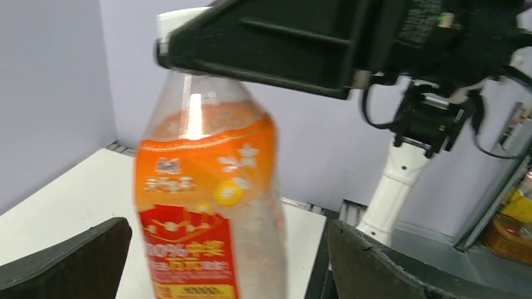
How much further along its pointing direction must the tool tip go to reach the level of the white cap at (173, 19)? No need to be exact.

approx. 7 cm

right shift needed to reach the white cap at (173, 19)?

no

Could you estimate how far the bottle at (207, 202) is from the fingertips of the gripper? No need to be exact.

approx. 2 cm

